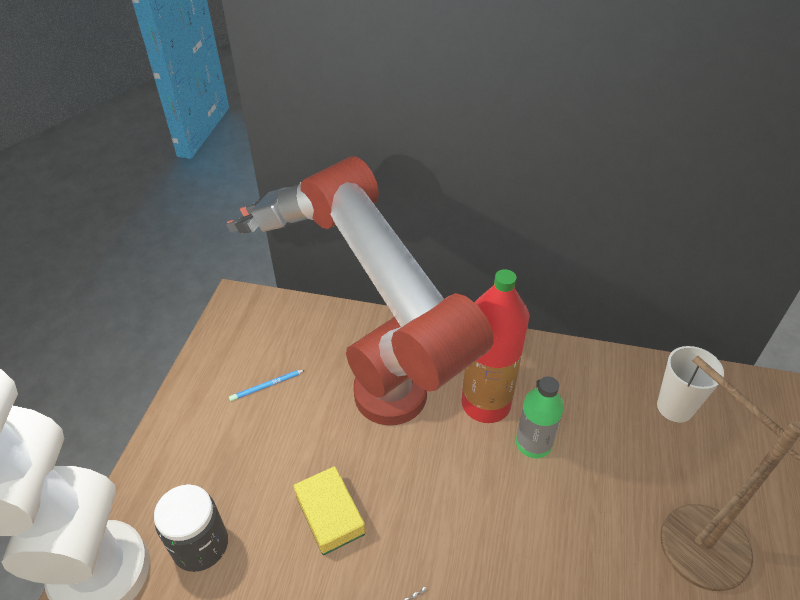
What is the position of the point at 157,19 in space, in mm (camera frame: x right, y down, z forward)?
(-845, -977, 2375)

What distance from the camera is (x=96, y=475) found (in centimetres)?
89.4

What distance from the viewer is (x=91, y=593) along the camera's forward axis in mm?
944

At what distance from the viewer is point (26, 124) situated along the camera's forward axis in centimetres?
285.4

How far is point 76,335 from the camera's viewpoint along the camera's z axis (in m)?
2.132

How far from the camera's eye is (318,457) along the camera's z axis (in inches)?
44.41

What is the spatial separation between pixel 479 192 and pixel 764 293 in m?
0.646

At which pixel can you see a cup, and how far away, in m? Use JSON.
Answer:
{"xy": [678, 392], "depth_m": 0.905}

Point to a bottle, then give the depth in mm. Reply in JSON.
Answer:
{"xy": [503, 358], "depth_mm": 1043}

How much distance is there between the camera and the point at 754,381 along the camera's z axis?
1.231 m

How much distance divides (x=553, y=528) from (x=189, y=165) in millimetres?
2207

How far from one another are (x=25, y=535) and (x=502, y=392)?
694 millimetres

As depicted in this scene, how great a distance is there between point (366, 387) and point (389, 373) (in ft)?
0.255

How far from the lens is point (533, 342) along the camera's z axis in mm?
1296

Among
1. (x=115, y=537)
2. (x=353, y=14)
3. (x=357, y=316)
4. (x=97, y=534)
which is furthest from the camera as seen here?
(x=357, y=316)

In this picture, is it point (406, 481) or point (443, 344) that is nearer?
point (443, 344)

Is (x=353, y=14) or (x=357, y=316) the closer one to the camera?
(x=353, y=14)

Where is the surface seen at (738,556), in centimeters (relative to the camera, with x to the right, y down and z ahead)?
(49.5, 37.5, 99.8)

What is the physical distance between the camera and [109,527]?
39.74 inches
